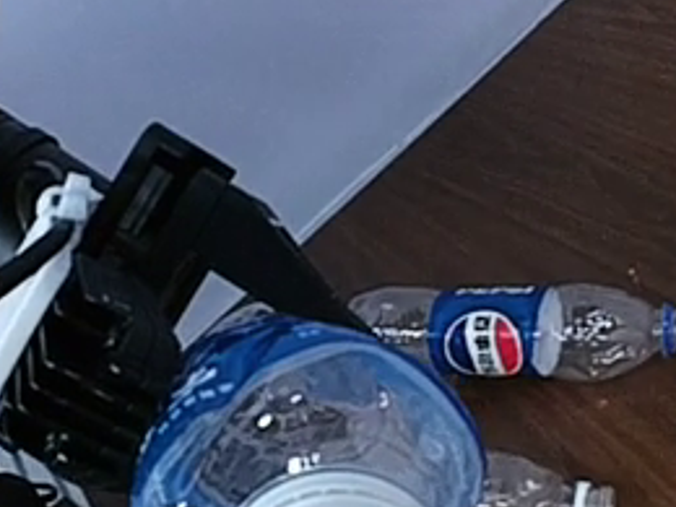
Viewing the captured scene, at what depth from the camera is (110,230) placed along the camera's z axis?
0.748 ft

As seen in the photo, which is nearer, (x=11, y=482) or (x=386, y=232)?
(x=11, y=482)

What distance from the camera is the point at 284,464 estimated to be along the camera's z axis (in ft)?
0.425

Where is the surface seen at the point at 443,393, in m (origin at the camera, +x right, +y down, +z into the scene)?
(0.018, 0.023, 0.146)

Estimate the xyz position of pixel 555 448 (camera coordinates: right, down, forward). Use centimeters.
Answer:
(13.5, 12.2, 53.1)

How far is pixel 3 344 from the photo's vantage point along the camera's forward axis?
165 mm

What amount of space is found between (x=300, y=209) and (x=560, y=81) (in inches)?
10.57

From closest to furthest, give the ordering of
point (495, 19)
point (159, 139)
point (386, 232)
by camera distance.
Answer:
point (159, 139)
point (386, 232)
point (495, 19)

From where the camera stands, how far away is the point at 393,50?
2.695 ft

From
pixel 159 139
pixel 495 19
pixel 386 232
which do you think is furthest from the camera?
pixel 495 19

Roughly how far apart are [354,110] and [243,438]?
70.8 cm

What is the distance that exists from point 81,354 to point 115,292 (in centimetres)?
1.5

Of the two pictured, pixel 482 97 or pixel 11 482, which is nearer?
pixel 11 482

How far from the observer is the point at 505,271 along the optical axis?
64.5cm

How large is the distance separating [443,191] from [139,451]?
59.8cm

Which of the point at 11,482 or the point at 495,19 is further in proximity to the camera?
the point at 495,19

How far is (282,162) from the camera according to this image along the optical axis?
0.803 meters

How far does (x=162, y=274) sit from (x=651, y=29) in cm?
63.9

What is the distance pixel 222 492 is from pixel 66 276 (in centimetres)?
6.2

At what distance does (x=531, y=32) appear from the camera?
818 mm

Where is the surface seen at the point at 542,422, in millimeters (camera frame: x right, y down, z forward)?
(130, 109, 549)

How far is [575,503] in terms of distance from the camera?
46.5 cm

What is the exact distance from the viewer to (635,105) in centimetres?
68.9
